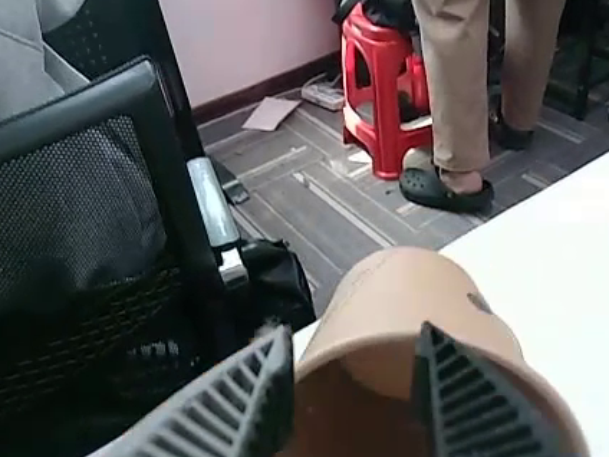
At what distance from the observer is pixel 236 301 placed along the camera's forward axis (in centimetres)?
78.4

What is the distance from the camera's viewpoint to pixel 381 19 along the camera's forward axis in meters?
1.72

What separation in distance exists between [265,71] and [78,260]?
183.2 cm

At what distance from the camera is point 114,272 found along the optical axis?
0.68 meters

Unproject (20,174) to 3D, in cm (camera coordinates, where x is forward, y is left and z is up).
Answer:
(52.6, 22.5, 4.3)

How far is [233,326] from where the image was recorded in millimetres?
782

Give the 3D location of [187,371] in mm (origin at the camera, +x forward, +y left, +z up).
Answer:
(815, 145, -178)

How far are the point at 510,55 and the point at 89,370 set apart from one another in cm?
140.8

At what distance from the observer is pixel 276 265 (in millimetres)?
872

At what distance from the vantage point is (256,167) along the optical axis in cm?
206.2

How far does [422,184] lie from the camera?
5.684ft

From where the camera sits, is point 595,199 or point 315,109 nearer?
point 595,199

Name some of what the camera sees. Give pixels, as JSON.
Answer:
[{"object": "paper cup", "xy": [394, 295]}]

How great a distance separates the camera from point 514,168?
6.173 feet

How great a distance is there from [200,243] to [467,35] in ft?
3.21

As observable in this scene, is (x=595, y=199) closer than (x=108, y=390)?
Yes

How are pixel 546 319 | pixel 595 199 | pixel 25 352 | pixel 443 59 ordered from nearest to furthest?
pixel 546 319 → pixel 595 199 → pixel 25 352 → pixel 443 59

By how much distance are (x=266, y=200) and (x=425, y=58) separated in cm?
64.6
